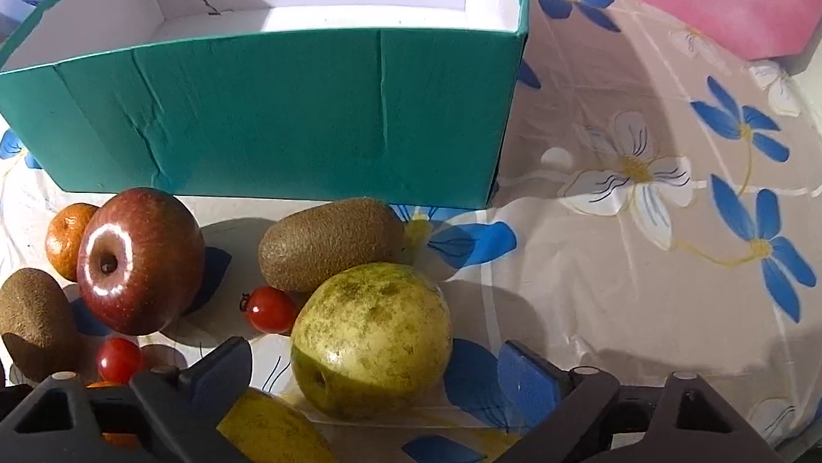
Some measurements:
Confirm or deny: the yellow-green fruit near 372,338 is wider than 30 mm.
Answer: Yes.
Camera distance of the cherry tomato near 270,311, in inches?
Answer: 7.7 in, roughly.
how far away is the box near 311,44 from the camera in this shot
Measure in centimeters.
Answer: Roughly 15.0 cm.
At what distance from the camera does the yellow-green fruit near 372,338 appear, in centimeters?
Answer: Maybe 14.4 cm.
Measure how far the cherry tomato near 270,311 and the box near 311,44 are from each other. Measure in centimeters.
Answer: 11.3 cm
